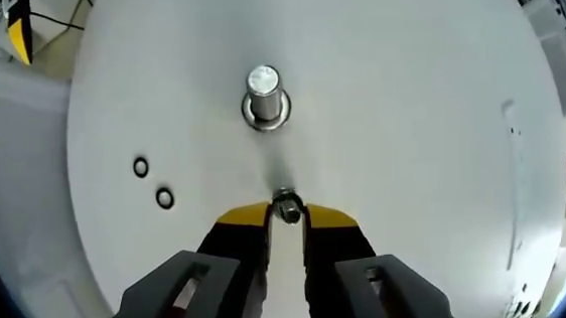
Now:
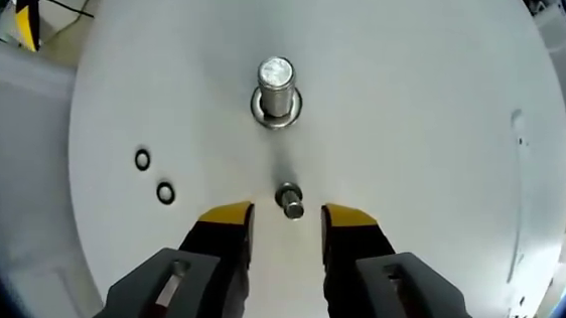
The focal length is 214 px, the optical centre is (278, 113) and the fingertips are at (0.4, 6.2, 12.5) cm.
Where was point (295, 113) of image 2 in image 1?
[285, 115]
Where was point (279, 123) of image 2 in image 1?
[270, 125]
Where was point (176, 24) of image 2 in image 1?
[166, 34]
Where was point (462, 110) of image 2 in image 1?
[451, 103]
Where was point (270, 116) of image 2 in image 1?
[261, 119]
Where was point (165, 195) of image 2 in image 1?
[164, 200]
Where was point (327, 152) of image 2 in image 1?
[319, 152]
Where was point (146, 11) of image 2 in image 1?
[136, 22]
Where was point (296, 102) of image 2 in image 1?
[285, 104]
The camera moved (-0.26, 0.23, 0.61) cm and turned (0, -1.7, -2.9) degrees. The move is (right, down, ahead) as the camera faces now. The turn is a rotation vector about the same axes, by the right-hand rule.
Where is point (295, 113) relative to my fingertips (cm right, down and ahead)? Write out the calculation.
Match in image 1: (285, 115)
Lens distortion: small
Without the rotation = (285, 115) rotated by (0, 1.7, 2.9) degrees = (291, 116)
Parallax in x = 291 − 295 = -4 px, too small to triangulate
Depth by eye ≈ 14.8 cm
Right of the camera = (x − centre x) × depth ÷ focal length = (295 − 278) × 14.8 ÷ 214 = 1.2 cm
Down from the camera = (y − centre y) × depth ÷ focal length = (113 − 113) × 14.8 ÷ 214 = 0.0 cm
Offset = (right, down, depth) − fingertips = (1.2, 0.0, 14.8) − (0.4, 6.2, 12.5) = (0.8, -6.2, 2.3) cm
Between the fingers? no
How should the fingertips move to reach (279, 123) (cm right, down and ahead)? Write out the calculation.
Match in image 1: (270, 125)
Lens distortion: small
Without the rotation = (270, 125) rotated by (0, 1.7, 2.9) degrees = (276, 125)
Parallax in x = 276 − 279 = -3 px, too small to triangulate
Depth by eye ≈ 14.6 cm
Right of the camera = (x − centre x) × depth ÷ focal length = (279 − 278) × 14.6 ÷ 214 = 0.1 cm
Down from the camera = (y − centre y) × depth ÷ focal length = (123 − 113) × 14.6 ÷ 214 = 0.7 cm
Offset = (right, down, depth) − fingertips = (0.1, 0.7, 14.6) − (0.4, 6.2, 12.5) = (-0.3, -5.5, 2.1) cm
Between the fingers? no
